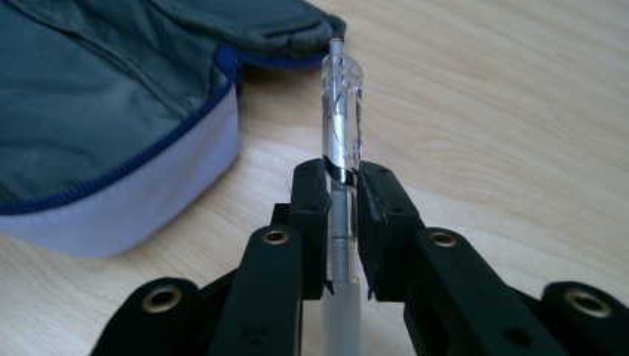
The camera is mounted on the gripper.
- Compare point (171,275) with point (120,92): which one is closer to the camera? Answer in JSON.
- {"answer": "point (171,275)"}
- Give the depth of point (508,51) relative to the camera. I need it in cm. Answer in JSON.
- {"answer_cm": 24.4}
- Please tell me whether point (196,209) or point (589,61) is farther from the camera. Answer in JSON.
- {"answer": "point (589,61)"}
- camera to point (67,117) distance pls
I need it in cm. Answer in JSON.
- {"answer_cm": 16.4}
